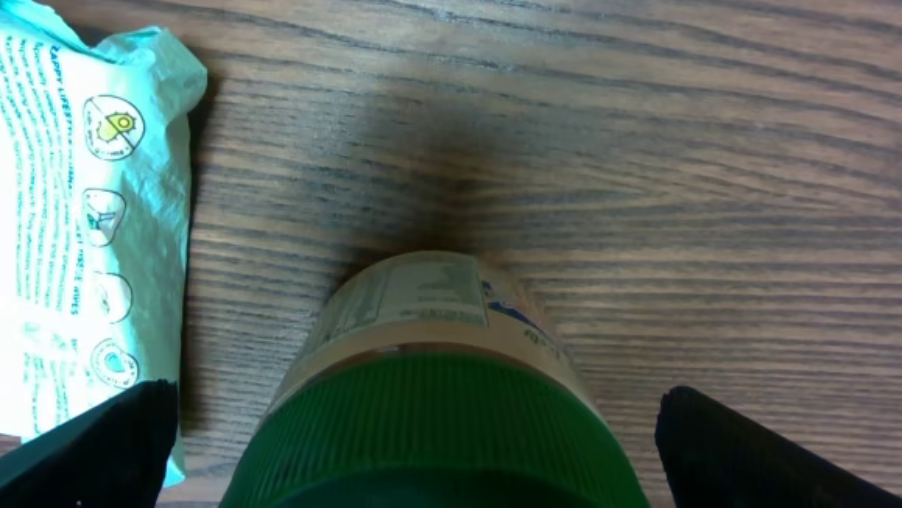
Does the left side of the frame lie nearer to the teal packet at <58, 175> than the right side does?

Yes

Suppose this picture is shown in a mirrored, selfie-style preview. Does the teal packet at <58, 175> appear on the left or right side of the green-lidded jar?

Right

Would the teal packet at <58, 175> need a longer hook than the green-lidded jar to pull it in to the camera?

Yes

